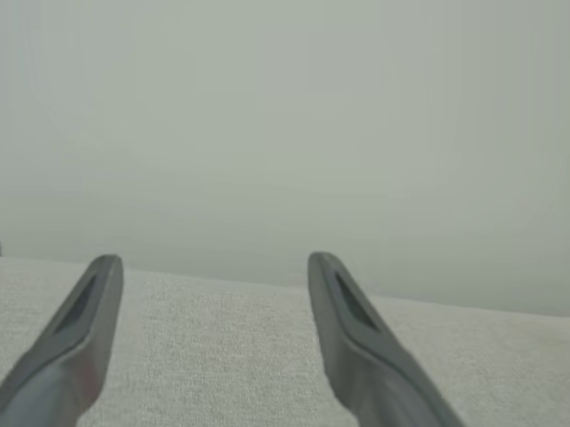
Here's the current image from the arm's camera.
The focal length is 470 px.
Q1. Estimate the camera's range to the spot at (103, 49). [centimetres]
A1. 53.4 cm.

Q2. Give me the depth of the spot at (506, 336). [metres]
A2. 0.476 m.

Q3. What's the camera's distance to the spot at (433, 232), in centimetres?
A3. 67.8 cm.

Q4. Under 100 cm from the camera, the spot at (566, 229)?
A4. Yes.

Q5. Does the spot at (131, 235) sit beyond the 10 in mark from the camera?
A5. Yes.

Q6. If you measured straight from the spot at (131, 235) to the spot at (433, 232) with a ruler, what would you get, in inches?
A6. 16.3 in.

